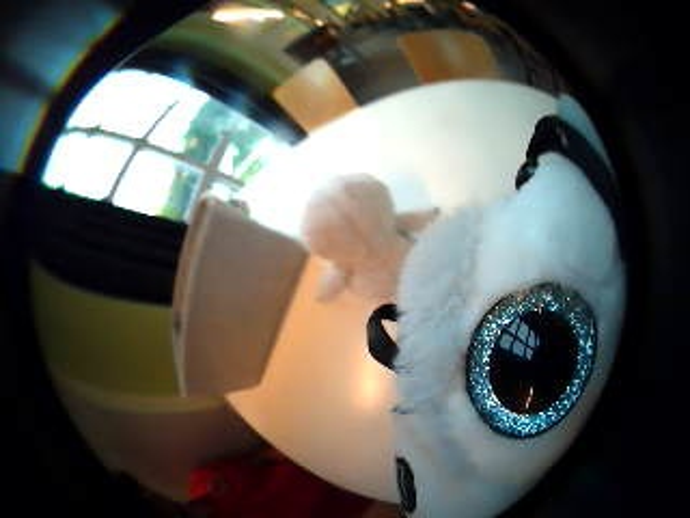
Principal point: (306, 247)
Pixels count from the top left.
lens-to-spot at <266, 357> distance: 24.8 centimeters
